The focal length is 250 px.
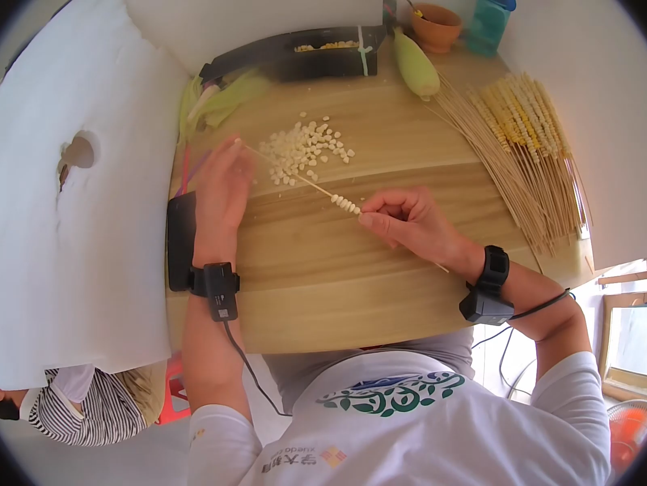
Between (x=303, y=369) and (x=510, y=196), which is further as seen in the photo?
(x=303, y=369)

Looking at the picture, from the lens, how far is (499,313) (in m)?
0.22

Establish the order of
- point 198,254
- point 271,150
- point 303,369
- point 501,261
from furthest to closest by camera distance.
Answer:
point 303,369 → point 271,150 → point 198,254 → point 501,261

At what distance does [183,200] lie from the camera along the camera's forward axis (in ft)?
1.24

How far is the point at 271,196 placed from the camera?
0.36 m

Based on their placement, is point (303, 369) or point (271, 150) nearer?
point (271, 150)

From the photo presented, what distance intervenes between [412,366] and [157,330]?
423mm

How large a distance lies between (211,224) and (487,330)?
3.978 feet

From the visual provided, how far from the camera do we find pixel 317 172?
1.154 feet

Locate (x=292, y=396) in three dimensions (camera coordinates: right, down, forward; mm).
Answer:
(-65, 318, 440)

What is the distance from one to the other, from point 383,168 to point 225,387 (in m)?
0.38

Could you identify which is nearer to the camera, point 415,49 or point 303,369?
point 415,49

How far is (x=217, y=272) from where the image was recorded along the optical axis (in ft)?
0.83

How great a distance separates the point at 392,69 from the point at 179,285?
1.748 ft

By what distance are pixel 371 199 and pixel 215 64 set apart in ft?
1.58

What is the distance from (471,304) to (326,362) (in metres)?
0.34

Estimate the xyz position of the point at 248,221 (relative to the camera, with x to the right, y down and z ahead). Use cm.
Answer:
(-11.1, -3.2, 35.9)

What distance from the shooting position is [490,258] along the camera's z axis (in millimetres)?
237

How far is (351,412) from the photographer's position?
232 mm

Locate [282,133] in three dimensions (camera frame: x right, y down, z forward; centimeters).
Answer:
(-6.6, -17.6, 36.9)

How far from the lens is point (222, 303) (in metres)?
0.26

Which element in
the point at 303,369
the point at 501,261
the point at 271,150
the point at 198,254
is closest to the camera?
the point at 501,261

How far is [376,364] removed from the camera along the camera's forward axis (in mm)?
386
